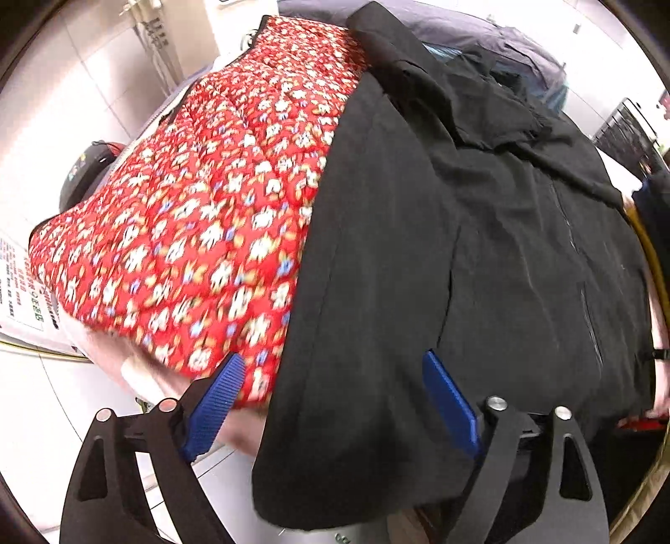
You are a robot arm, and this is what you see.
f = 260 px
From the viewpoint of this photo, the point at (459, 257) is 9.0 inches away.
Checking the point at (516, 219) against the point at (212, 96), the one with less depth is the point at (212, 96).
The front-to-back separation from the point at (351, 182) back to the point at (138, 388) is 1.8 inches.
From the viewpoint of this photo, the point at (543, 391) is 7.0 inches away.
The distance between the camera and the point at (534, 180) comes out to 10.8 inches.
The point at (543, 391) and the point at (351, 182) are 10.5 inches apart.
